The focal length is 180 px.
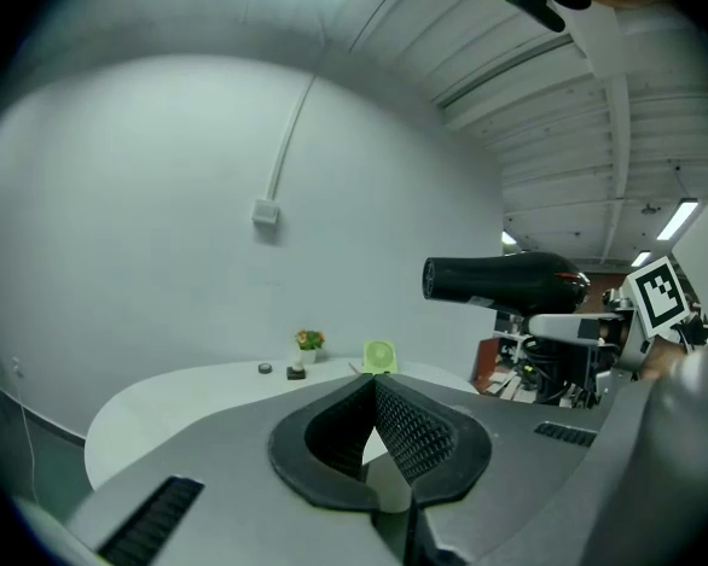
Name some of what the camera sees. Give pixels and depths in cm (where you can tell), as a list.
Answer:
- green fan (379, 356): 68.9 cm
- white table (183, 400)
- small potted plant (308, 342): 68.6 cm
- black hair dryer (503, 279): 15.1 cm

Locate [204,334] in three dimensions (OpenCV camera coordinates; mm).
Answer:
(-569, 193, 583)

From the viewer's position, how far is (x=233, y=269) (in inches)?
24.69

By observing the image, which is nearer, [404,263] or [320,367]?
[320,367]

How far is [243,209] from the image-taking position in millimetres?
622

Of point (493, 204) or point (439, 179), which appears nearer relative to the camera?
point (439, 179)

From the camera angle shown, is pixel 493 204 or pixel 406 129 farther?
pixel 493 204

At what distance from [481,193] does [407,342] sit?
4.420 feet

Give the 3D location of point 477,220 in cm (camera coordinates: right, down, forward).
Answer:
(96.3, -50.2, 121.7)

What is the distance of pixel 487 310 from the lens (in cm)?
136.7

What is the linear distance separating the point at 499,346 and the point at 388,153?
4.065 meters

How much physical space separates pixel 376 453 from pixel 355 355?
1.845 ft

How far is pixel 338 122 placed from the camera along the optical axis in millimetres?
731

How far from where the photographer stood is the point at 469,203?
3.804 feet

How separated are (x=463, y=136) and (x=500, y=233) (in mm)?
940

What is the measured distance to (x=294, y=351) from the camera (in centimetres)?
73.5

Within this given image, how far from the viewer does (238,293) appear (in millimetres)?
639

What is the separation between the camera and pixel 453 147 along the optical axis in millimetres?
1071
